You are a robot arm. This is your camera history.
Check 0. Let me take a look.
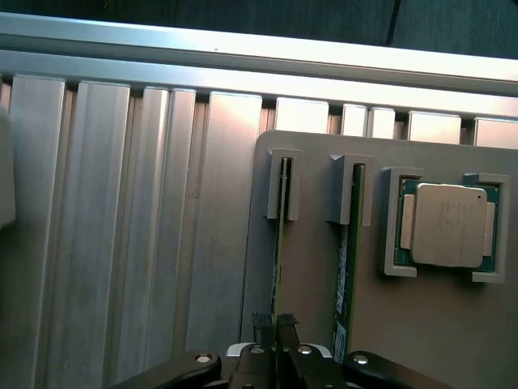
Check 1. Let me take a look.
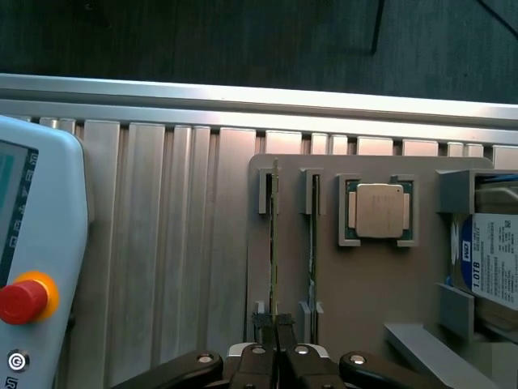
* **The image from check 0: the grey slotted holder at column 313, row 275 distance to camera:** 7 inches
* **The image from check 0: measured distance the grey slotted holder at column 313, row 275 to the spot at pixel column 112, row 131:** 6 inches
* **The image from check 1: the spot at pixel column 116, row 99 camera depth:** 11 inches
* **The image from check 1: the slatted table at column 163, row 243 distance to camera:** 11 inches
